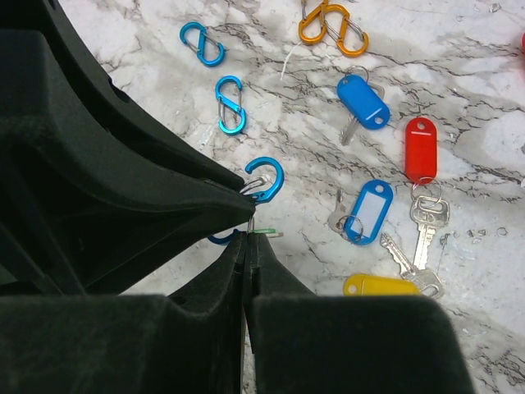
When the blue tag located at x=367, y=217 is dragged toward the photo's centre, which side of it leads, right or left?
left

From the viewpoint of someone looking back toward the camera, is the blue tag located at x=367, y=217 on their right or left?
left

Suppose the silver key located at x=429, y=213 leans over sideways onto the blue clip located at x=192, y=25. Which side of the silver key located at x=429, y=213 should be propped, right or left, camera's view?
left

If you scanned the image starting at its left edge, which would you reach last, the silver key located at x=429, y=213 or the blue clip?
the silver key

